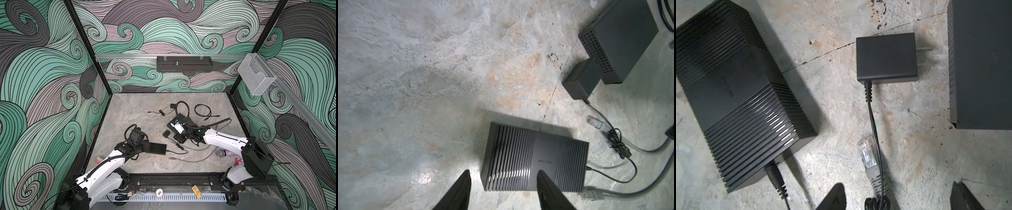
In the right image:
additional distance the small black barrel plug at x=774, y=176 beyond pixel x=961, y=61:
52 mm
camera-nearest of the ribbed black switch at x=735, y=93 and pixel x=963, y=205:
Pixel x=963, y=205
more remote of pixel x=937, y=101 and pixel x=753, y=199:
Pixel x=753, y=199
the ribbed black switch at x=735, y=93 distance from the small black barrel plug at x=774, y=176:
70 mm
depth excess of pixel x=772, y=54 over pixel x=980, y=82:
85 mm
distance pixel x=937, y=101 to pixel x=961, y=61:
40 mm
